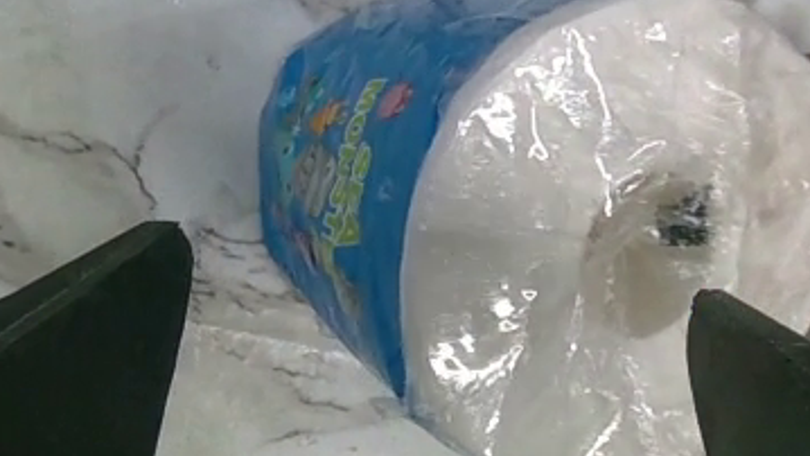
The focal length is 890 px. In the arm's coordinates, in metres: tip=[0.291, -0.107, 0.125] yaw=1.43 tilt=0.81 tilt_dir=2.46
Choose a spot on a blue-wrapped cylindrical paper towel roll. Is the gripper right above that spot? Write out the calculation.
Blue-wrapped cylindrical paper towel roll: pixel (511, 172)
Where the gripper would land: (383, 287)
Gap right in the image ~ 0.020 m
Gap up in the image ~ 0.021 m
Image right, in the arm's axes = (cos(yaw), sin(yaw)) = (cos(1.43), sin(1.43)) = (0.140, 0.990)
Image up, in the arm's axes = (-sin(yaw), cos(yaw)) = (-0.990, 0.140)
Move = gap right * image right + gap up * image up = 0.020 * (0.140, 0.990) + 0.021 * (-0.990, 0.140) = (-0.018, 0.023) m
New position = tip + move = (0.291, -0.107) + (-0.018, 0.023) = (0.273, -0.084) m
Length of the move = sqrt((-0.018)**2 + 0.023**2) = 0.029 m
Lined up (within 0.02 m)? 0.029 >= 0.02, so no
